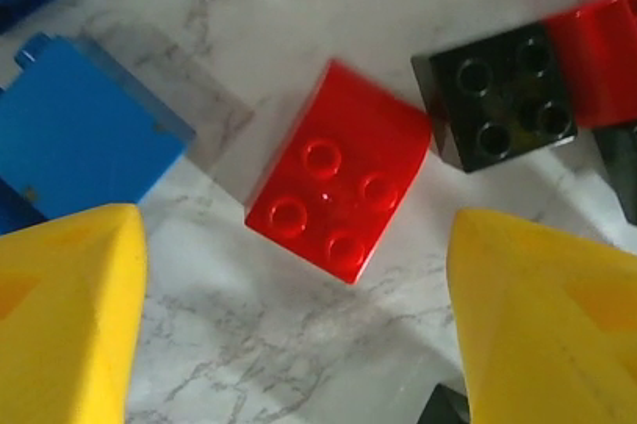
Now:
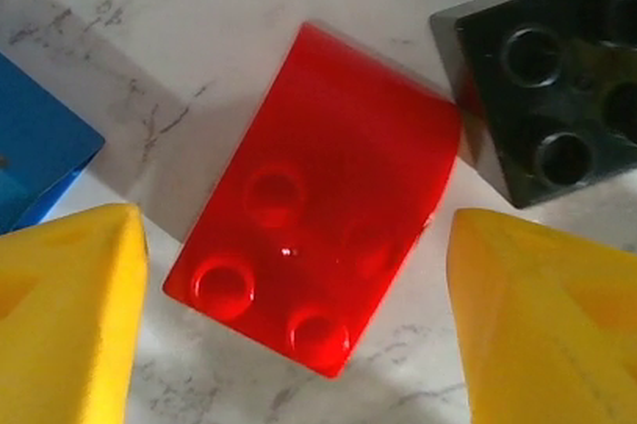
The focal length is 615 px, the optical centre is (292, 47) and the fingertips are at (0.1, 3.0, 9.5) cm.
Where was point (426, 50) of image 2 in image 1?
[409, 78]
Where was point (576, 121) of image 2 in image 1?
[500, 117]
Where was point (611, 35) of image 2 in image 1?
[520, 66]
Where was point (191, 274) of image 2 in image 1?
[267, 210]
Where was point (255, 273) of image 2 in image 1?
[307, 209]
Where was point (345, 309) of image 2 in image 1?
[361, 233]
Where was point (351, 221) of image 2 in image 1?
[366, 178]
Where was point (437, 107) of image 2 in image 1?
[416, 114]
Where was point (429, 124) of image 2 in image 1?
[412, 122]
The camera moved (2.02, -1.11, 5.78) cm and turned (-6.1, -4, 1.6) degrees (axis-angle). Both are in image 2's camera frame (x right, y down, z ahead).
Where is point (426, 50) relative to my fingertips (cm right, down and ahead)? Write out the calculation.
Same point in image 1: (409, 78)
Lens distortion: small
Corrected for the turn = (409, 78) rotated by (6.1, 4, -1.6) degrees = (454, 8)
Parallax in y = 8 − 50 = -42 px
Pixels from centre = 8 − 47 = -39 px
Depth = (focal length × move down − pixels from centre × move ahead) / parallax = (615 × (-1.11) − (-39) × 5.78) / (-42) = (-682.65 − (-225.42)) / (-42) = -457.23 / (-42) = 10.9 cm
Right of the camera = (x − centre x) × depth / focal length = (426 − 292) × 10.9 / 615 = 2.4 cm
Down from the camera = (y − centre y) × depth / focal length = (50 − 47) × 10.9 / 615 = 0.1 cm
Offset = (right, down, depth) − fingertips = (2.4, 0.1, 10.9) − (0.1, 3.0, 9.5) = (2.3, -2.9, 1.4) cm
If I closed now, would that point be between the fingertips? no
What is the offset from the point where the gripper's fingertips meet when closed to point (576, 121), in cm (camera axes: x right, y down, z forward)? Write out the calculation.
Same point in image 1: (500, 117)
Lens distortion: small
Corrected for the turn = (500, 117) rotated by (6.1, 4, -1.6) degrees = (549, 46)
Parallax in y = 46 − 121 = -75 px
Pixels from centre = 46 − 47 = -1 px
Depth = (focal length × move down − pixels from centre × move ahead) / parallax = (615 × (-1.11) − (-1) × 5.78) / (-75) = (-682.65 − (-5.78)) / (-75) = -676.87 / (-75) = 9.0 cm
Right of the camera = (x − centre x) × depth / focal length = (576 − 292) × 9.0 / 615 = 4.2 cm
Down from the camera = (y − centre y) × depth / focal length = (121 − 47) × 9.0 / 615 = 1.1 cm
Offset = (right, down, depth) − fingertips = (4.2, 1.1, 9.0) − (0.1, 3.0, 9.5) = (4.1, -1.9, -0.5) cm
If I closed now, would that point be between the fingertips? no
